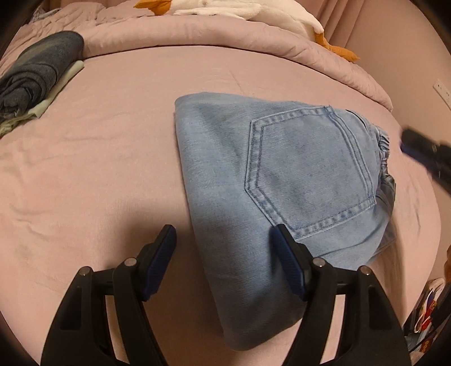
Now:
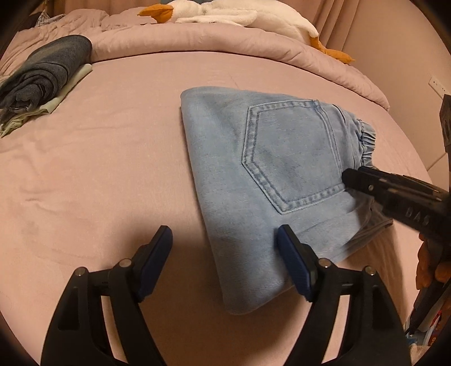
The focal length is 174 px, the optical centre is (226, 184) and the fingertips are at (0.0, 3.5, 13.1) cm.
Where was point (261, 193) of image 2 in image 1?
[266, 223]
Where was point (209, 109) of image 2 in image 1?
[207, 123]
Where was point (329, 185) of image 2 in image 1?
[344, 208]
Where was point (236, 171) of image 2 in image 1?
[239, 200]
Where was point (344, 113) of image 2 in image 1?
[362, 117]
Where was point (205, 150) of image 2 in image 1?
[203, 178]
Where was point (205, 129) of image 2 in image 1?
[202, 150]
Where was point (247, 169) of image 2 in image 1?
[250, 195]
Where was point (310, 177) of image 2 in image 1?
[322, 202]
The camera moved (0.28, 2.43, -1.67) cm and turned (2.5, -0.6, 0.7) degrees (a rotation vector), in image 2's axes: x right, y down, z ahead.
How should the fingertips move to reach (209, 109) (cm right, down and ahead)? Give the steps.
Match in image 1: (207, 123)
Lens distortion: too large to triangulate
Depth ≈ 13.8 cm
Right of the camera ≈ -1.4 cm
Down from the camera ≈ -6.4 cm
Offset = (right, down, depth) - fingertips = (-1.4, -6.4, 13.8) - (0.0, 3.5, 13.1) = (-1.4, -9.9, 0.7) cm
Between the fingers? no
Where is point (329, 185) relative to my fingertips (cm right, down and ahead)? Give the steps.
Match in image 1: (344, 208)
Lens distortion: too large to triangulate
Depth ≈ 13.0 cm
Right of the camera ≈ 8.8 cm
Down from the camera ≈ 0.1 cm
Offset = (right, down, depth) - fingertips = (8.8, 0.1, 13.0) - (0.0, 3.5, 13.1) = (8.8, -3.4, -0.1) cm
Between the fingers? no
